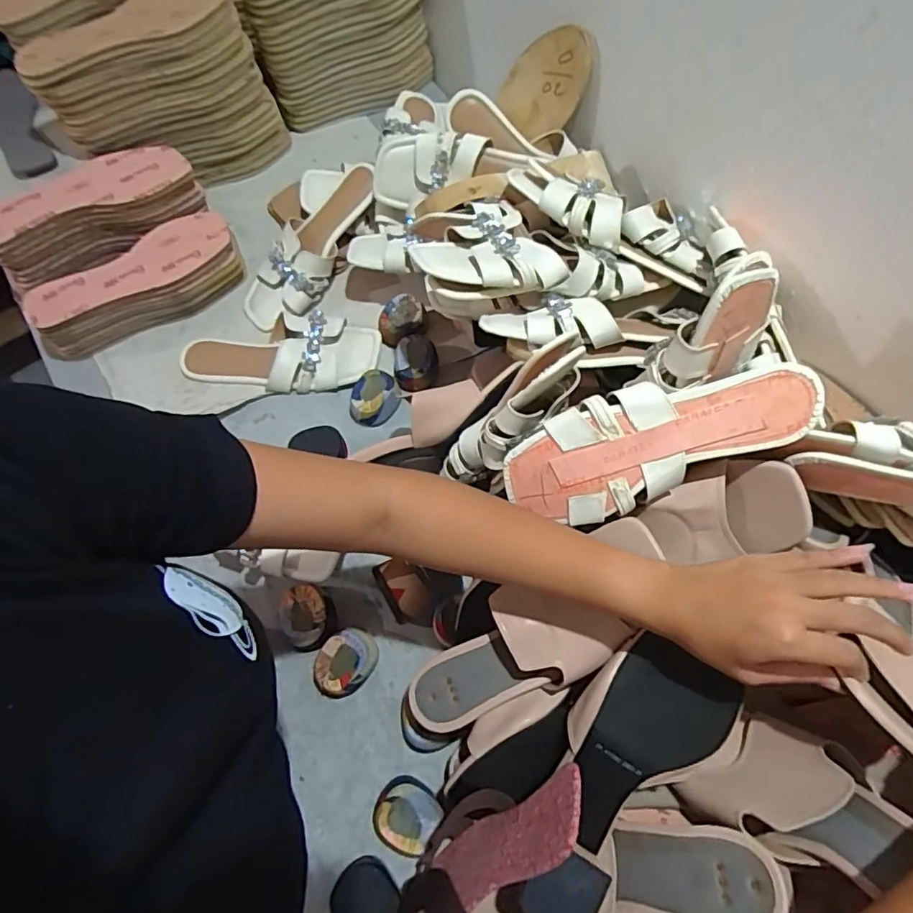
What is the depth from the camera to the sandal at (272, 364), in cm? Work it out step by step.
Opposite edges: (193, 380), (379, 333)
True size across the line of sight ≈ 23.2 cm
Apparent size = √((379 - 193)² + (380 - 333)²) = 192 px
Focal length ≈ 560 px
Distance = focal length × true size / apparent size = 560 × 23.2 / 192 = 67.7 cm
